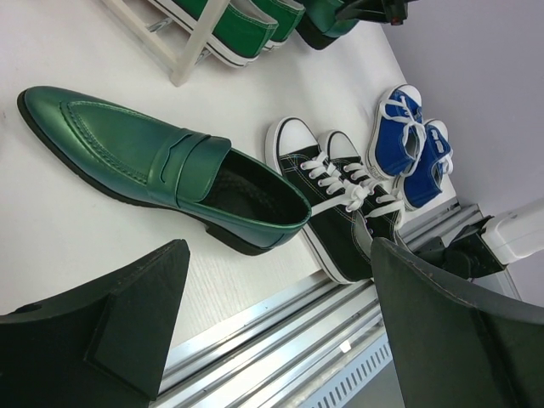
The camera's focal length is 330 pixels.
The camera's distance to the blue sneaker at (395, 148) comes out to 55.7 centimetres.
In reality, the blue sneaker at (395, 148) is 9.0 centimetres wide.
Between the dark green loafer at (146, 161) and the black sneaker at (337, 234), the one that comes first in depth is the dark green loafer.
